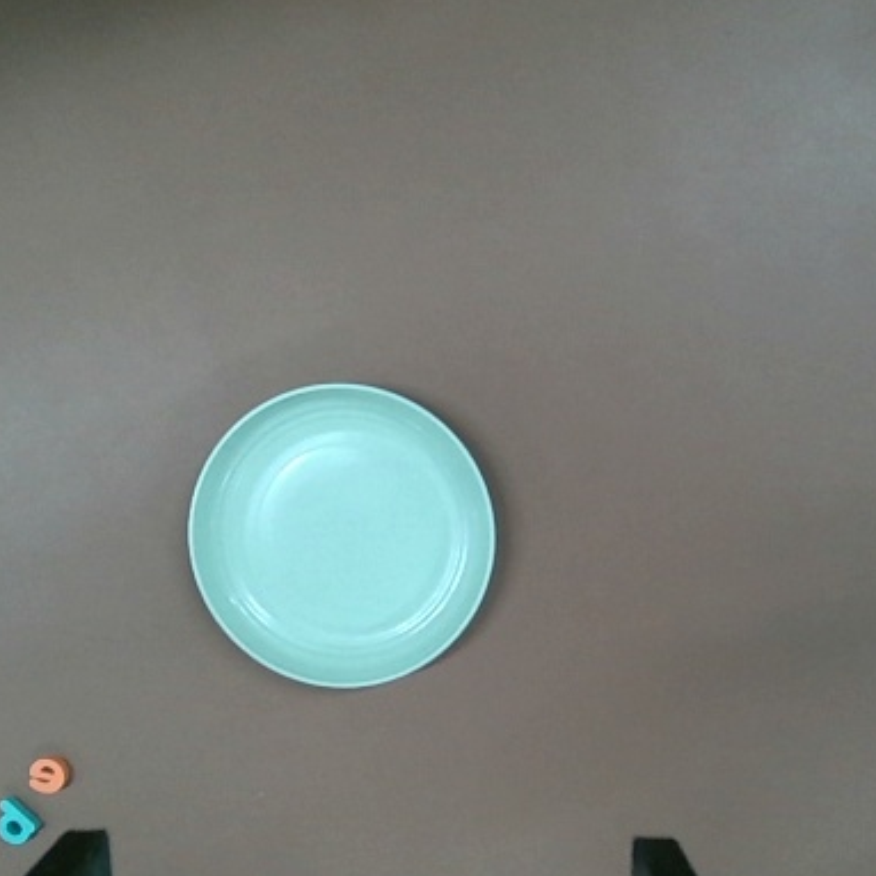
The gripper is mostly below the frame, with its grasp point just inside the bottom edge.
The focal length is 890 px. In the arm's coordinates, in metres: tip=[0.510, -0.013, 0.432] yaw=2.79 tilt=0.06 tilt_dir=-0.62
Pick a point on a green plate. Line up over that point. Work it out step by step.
Green plate: at (344, 538)
Spot straight below the gripper: (450, 558)
Offset right in the image ≈ -0.071 m
Offset up in the image ≈ 0.014 m
Image right, in the arm's axes = (cos(yaw), sin(yaw)) = (cos(2.79), sin(2.79)) = (-0.939, 0.344)
Image up, in the arm's axes = (-sin(yaw), cos(yaw)) = (-0.344, -0.939)
Move = offset right · image right + offset up · image up = -0.071 · (-0.939, 0.344) + 0.014 · (-0.344, -0.939) = (0.062, -0.038) m
Goal = tip + move = (0.510, -0.013) + (0.062, -0.038) = (0.572, -0.051) m
Length of the move = √(0.062² + (-0.038)²) = 0.073 m
Lined up already (within 0.02 m)? 0.073 ≥ 0.02, so no
